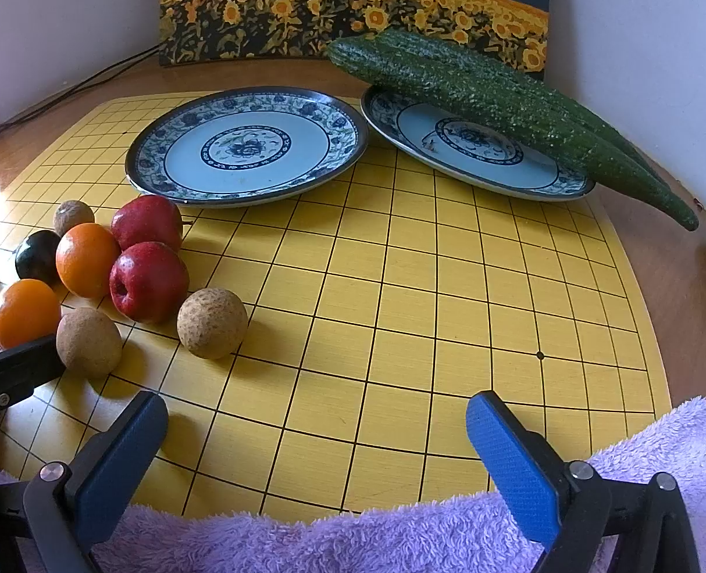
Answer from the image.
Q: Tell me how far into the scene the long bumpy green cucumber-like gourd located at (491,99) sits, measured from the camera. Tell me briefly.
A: Depth: 0.194 metres.
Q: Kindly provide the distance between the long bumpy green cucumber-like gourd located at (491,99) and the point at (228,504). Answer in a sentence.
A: I get 0.248 metres.
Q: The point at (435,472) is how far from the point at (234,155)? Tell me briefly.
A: 0.194 metres or so.
